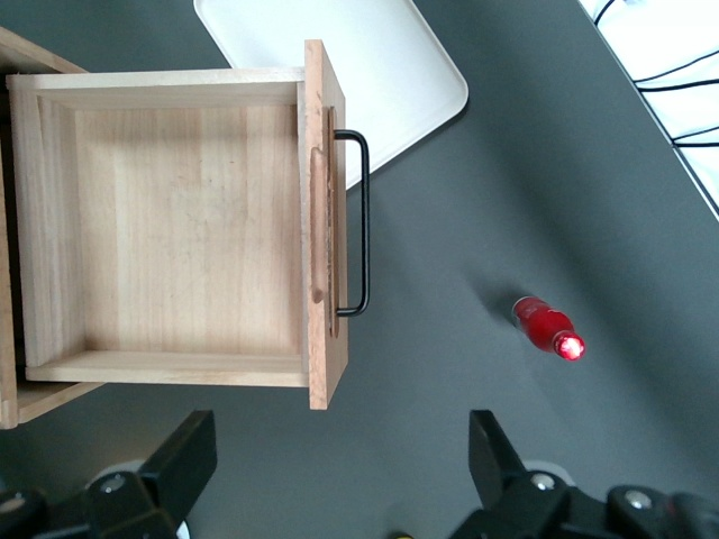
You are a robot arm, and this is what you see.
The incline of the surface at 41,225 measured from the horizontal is 88 degrees.
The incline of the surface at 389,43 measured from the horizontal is 1 degree.
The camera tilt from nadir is 9 degrees.
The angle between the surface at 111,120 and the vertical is 86 degrees.
